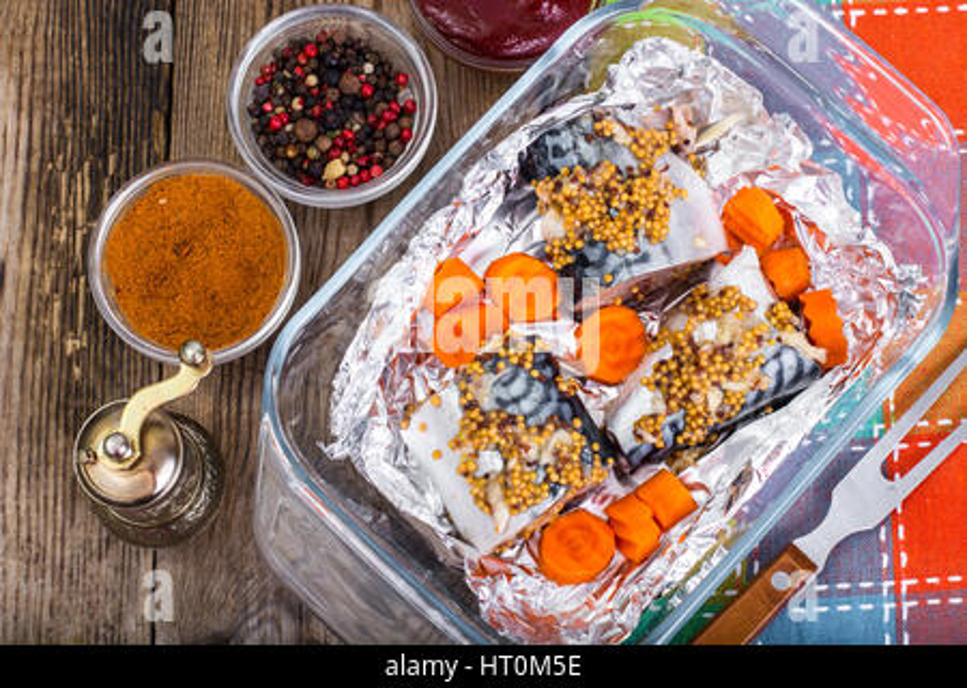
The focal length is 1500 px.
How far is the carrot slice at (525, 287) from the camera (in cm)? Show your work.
Opposite edges: (484, 287), (558, 287)
Actual span ~ 3.0 cm
Span in the image = 558 - 484 = 74 px
Depth = focal length * actual span / span in the image = 1500 * 3.0 / 74 = 60.8 cm
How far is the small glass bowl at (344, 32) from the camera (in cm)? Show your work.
Opposite edges: (227, 103), (438, 103)
Actual span ~ 8.9 cm
Span in the image = 438 - 227 = 211 px
Depth = focal length * actual span / span in the image = 1500 * 8.9 / 211 = 63.3 cm
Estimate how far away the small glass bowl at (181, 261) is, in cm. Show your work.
Opposite edges: (87, 261), (301, 261)
Actual span ~ 8.8 cm
Span in the image = 301 - 87 = 214 px
Depth = focal length * actual span / span in the image = 1500 * 8.8 / 214 = 61.7 cm
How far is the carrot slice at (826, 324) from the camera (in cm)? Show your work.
Opposite edges: (813, 289), (835, 367)
Actual span ~ 3.3 cm
Span in the image = sqrt((835 - 813)**2 + (367 - 289)**2) = 81 px
Depth = focal length * actual span / span in the image = 1500 * 3.3 / 81 = 61.1 cm
